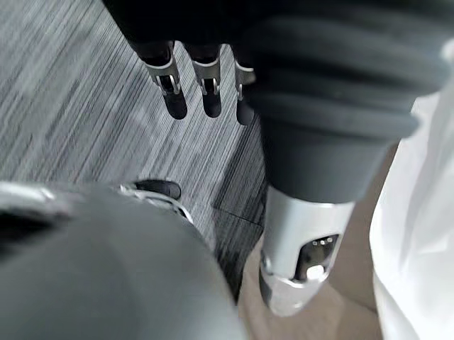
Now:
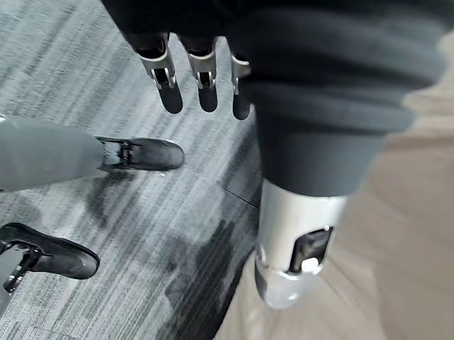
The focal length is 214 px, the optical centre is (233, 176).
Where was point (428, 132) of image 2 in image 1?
hidden
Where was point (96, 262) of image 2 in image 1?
hidden
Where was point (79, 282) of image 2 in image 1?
hidden
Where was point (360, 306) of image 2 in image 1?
hidden
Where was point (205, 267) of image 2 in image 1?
hidden
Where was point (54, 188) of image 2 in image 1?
hidden
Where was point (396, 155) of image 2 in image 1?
hidden
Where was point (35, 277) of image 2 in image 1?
hidden
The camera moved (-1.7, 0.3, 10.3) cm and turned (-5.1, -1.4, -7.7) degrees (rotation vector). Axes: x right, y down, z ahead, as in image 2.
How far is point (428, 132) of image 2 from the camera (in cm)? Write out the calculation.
In image 1: hidden, so can't triangulate
Depth by eye ≈ 24.7 cm
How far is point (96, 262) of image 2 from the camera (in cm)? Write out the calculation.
In image 1: hidden, so can't triangulate
Depth by eye ≈ 50.3 cm
